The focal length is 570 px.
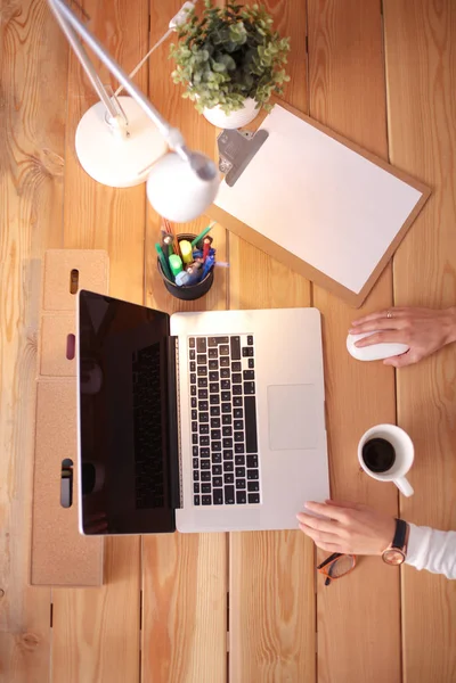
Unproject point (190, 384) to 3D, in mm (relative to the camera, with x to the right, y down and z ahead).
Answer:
(-69, 80, 1062)

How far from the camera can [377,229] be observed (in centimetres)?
110

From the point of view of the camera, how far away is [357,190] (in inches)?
43.4

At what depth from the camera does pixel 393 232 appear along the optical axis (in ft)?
3.61

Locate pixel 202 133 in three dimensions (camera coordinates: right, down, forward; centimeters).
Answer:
(-5, -41, 113)

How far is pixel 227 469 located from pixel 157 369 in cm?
22

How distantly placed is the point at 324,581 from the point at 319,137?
845mm

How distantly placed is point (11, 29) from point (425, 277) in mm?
966

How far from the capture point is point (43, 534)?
1034 millimetres

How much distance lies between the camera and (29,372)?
112cm

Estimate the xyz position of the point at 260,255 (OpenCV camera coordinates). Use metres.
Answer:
(0.06, -0.17, 1.11)

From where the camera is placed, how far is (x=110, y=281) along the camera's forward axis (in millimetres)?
1116

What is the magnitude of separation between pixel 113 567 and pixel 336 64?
1.07 m

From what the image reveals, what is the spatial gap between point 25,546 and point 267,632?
1.57 feet

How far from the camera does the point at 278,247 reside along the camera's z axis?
1100 millimetres

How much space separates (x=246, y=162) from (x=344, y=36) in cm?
33

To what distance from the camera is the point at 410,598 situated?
3.42 feet

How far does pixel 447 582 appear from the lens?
3.42 feet
